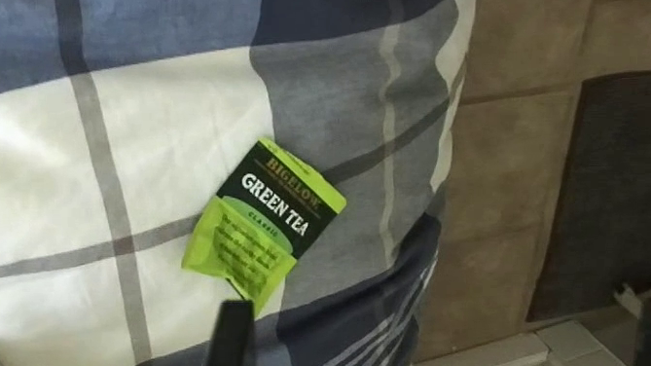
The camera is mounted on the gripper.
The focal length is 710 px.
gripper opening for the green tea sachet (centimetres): 7.0
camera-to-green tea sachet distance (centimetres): 35.3
